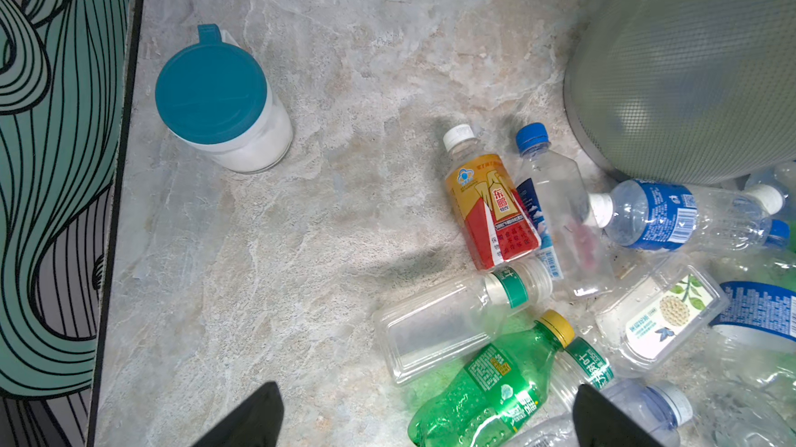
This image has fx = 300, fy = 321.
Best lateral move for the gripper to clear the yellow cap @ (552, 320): left.
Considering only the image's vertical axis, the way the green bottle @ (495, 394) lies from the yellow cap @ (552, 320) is down.
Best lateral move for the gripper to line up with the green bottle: right.
